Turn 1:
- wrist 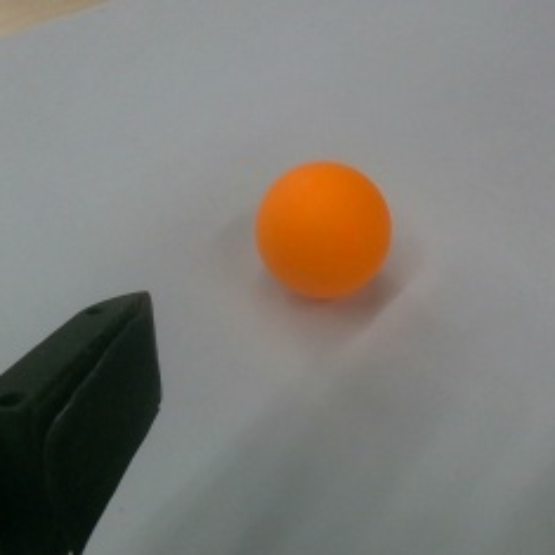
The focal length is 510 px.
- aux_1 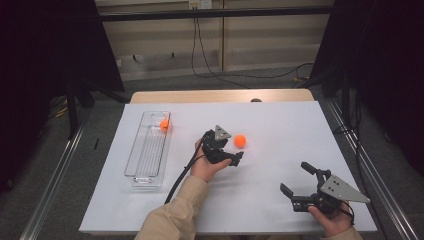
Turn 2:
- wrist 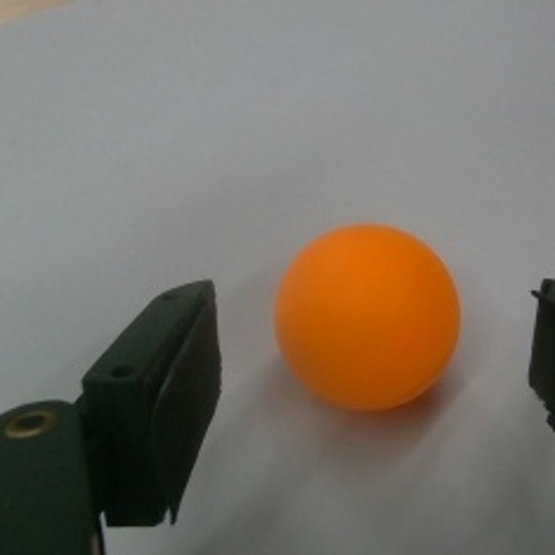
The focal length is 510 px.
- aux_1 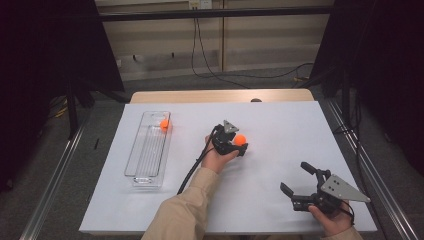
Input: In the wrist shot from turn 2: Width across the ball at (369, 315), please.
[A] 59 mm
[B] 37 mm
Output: [B] 37 mm
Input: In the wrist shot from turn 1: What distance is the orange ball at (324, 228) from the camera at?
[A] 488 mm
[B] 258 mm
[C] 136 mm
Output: [C] 136 mm
